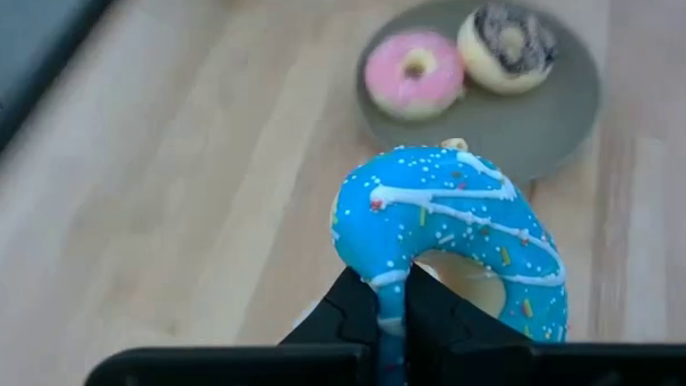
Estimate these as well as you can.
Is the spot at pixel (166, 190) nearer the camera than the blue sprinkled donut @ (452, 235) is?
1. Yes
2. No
2. No
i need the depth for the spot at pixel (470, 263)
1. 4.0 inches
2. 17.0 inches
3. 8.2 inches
1. 4.0 inches
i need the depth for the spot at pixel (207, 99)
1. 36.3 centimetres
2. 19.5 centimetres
1. 36.3 centimetres
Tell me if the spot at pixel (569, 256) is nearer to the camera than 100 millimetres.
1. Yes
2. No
2. No
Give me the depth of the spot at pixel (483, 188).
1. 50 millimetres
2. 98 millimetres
2. 98 millimetres
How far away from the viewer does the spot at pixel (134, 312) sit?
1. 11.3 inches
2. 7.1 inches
1. 11.3 inches
